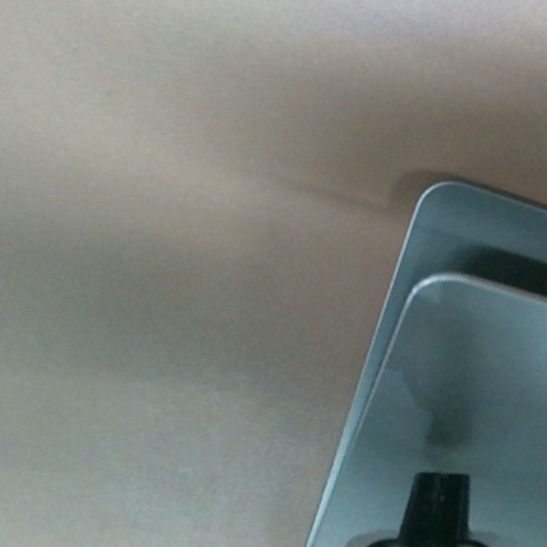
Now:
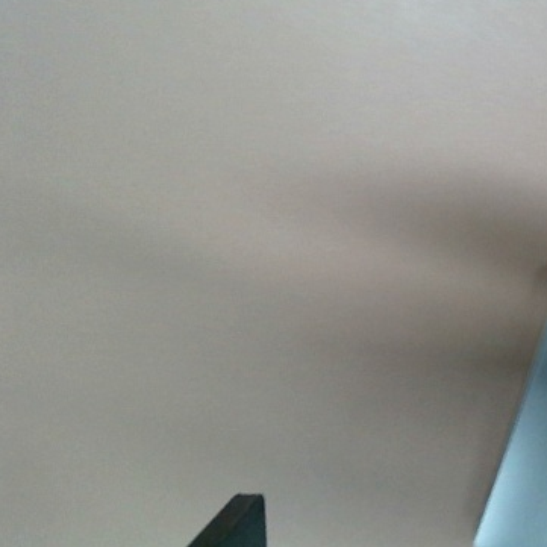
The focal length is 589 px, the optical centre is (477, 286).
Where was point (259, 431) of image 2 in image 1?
out of view
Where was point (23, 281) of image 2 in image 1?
out of view
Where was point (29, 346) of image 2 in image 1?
out of view
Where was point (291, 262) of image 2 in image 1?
out of view
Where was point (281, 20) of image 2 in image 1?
out of view
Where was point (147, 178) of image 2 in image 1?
out of view
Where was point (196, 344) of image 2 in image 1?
out of view
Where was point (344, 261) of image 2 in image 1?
out of view
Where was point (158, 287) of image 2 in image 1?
out of view
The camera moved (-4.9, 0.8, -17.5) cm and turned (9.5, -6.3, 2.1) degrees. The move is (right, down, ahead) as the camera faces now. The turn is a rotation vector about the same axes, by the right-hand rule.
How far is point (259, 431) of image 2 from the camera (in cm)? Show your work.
In image 1: out of view, so can't triangulate
Depth ≈ 37.8 cm
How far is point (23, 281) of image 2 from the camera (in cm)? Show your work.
In image 1: out of view, so can't triangulate
Depth ≈ 34.8 cm
